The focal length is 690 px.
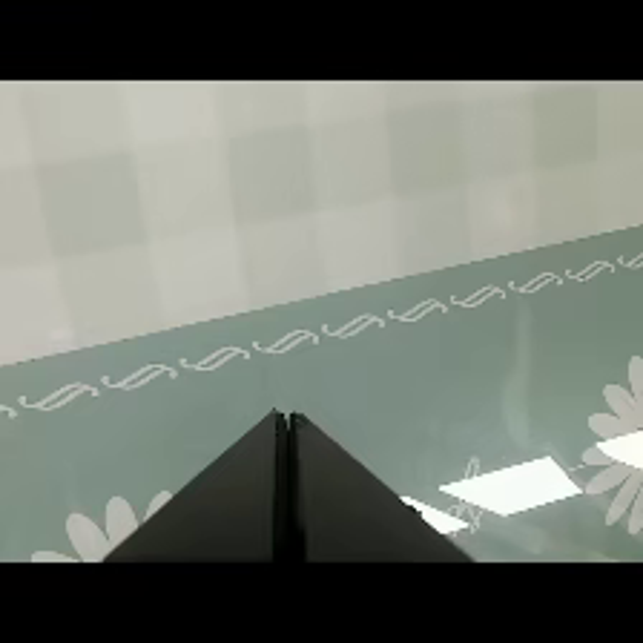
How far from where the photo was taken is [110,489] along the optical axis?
0.314 meters

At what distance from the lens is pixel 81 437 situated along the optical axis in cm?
30.6

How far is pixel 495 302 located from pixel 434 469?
9.4 centimetres

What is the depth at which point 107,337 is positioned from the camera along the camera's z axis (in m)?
0.300

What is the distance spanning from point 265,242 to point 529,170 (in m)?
0.144

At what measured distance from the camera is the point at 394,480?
14.21 inches

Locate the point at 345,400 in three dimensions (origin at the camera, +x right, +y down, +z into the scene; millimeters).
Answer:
(23, 34, 343)

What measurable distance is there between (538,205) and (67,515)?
10.86 inches

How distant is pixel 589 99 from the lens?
1.163 feet

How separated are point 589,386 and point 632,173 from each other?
0.389 feet

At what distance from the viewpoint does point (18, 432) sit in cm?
29.6

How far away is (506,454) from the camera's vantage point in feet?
1.251

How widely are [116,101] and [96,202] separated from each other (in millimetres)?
42

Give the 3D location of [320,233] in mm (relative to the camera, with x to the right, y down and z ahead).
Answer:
(9, -46, 322)

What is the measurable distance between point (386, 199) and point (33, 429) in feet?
0.627

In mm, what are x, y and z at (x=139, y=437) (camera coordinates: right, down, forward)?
(-73, 48, 314)

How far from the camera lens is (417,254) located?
34.0cm

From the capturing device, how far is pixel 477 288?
355 mm
